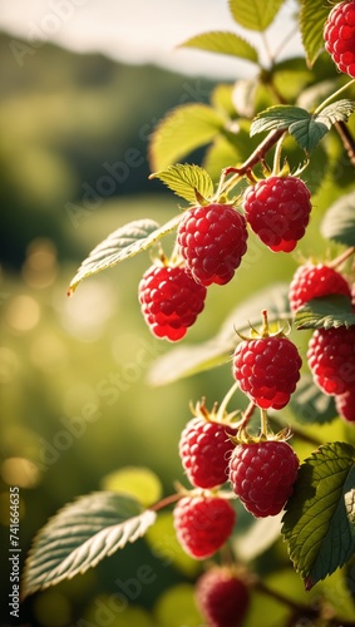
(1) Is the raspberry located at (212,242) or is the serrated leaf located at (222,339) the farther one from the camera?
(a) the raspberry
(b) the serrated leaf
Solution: (b) the serrated leaf
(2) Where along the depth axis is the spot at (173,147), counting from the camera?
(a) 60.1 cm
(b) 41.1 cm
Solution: (b) 41.1 cm
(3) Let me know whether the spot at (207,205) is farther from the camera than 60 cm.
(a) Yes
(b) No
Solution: (b) No
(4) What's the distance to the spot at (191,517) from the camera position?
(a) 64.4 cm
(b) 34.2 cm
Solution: (b) 34.2 cm
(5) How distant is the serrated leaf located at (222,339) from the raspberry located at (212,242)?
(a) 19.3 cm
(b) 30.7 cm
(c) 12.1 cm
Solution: (c) 12.1 cm
